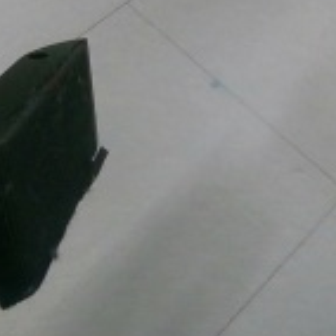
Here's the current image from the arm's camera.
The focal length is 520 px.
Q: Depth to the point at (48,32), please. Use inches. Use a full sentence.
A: Along the camera's viewing axis, the point at (48,32) is 6.5in out.
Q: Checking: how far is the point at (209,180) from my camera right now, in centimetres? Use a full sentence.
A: The point at (209,180) sits 14.2cm from the camera.
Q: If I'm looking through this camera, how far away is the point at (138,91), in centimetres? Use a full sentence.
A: Looking through the camera, the point at (138,91) is about 15.5cm away.
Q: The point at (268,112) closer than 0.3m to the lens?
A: Yep.
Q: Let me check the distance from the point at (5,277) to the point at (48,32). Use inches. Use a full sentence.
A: As the crow flies, the point at (5,277) to the point at (48,32) is 4.0in.
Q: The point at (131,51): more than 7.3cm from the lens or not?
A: Yep.
